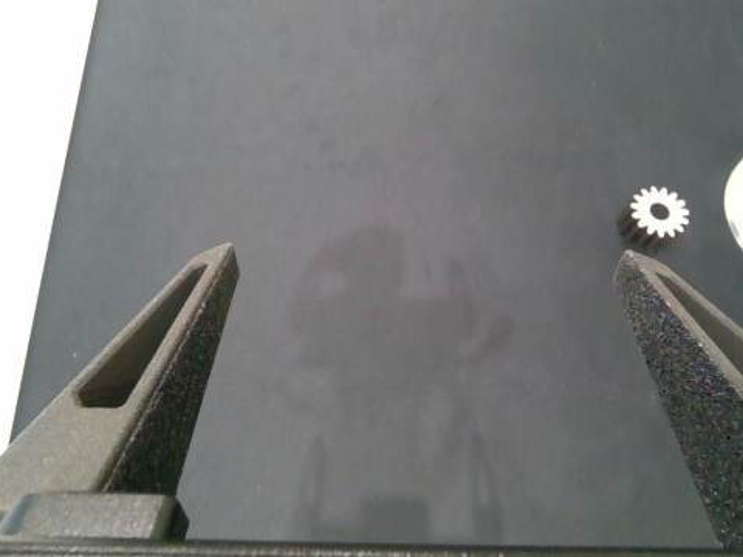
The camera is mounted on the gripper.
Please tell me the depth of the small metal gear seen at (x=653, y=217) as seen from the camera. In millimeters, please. 381
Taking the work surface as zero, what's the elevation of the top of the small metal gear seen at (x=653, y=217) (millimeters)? 28
